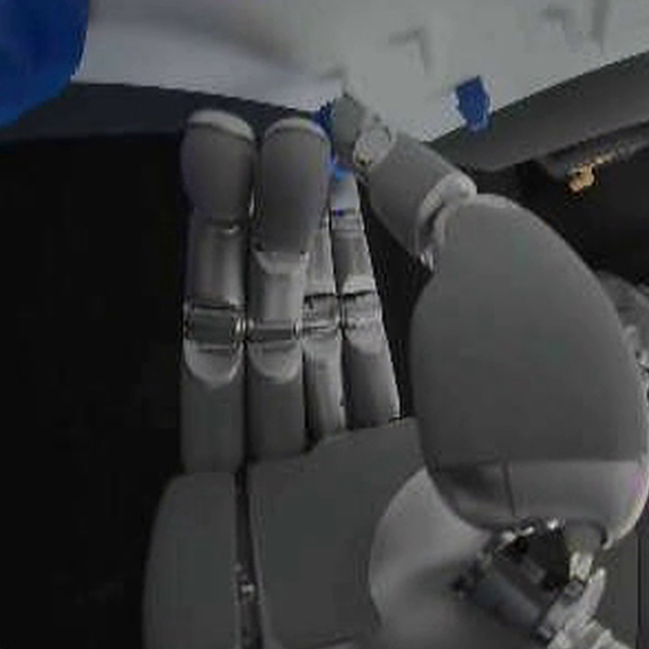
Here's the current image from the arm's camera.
> I'm trying to figure out how much farther back point column 285, row 62 is than point column 285, row 14. Any idea?
a. 44 millimeters
b. 27 millimeters
c. 72 millimeters
d. 118 millimeters
b
> Please report the distance between the lens and point column 605, row 241.
a. 2934 millimeters
b. 1554 millimeters
c. 436 millimeters
d. 823 millimeters
b
> How far off is point column 497, row 34 from whoever took this picture?
a. 220 millimeters
b. 146 millimeters
c. 97 millimeters
c
> Is point column 206, row 43 or point column 149, row 118 the nearer one?
a. point column 206, row 43
b. point column 149, row 118
a
> Along the viewing direction, how far away is point column 318, row 80?
a. 126 millimeters
b. 72 millimeters
a
